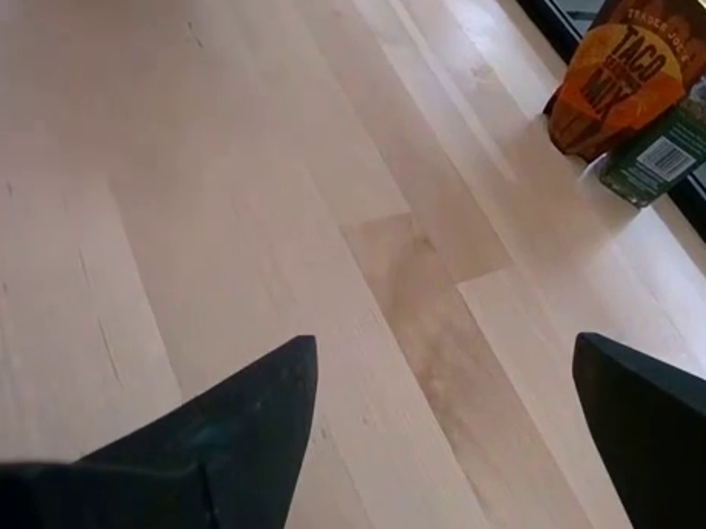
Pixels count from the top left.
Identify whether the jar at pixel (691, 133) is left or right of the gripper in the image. right
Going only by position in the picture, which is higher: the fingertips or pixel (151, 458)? the fingertips
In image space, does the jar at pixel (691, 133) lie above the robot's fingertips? yes
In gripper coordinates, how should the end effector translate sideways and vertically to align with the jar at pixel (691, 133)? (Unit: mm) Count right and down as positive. 176, -27
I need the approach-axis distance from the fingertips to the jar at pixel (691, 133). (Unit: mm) 235
